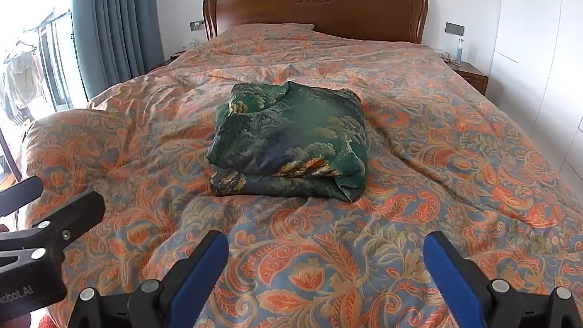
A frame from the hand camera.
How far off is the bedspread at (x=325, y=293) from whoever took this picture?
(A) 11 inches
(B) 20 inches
(A)
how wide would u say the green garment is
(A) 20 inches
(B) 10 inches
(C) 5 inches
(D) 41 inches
(B)
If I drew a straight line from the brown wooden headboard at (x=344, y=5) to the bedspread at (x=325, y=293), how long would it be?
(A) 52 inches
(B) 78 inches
(B)
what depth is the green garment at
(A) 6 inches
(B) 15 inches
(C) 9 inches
(B)
